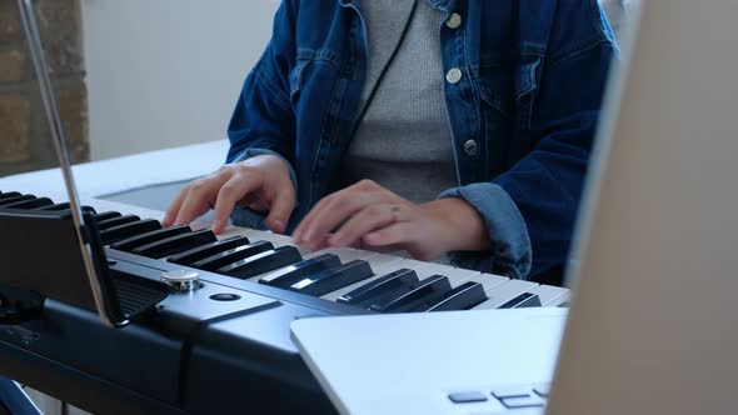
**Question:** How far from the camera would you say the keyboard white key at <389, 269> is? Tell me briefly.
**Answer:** 119.0 centimetres, roughly.

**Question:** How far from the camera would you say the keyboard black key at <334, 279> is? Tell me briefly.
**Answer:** 112.8 centimetres, roughly.

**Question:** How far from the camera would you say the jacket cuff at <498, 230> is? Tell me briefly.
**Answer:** 136.4 centimetres, roughly.

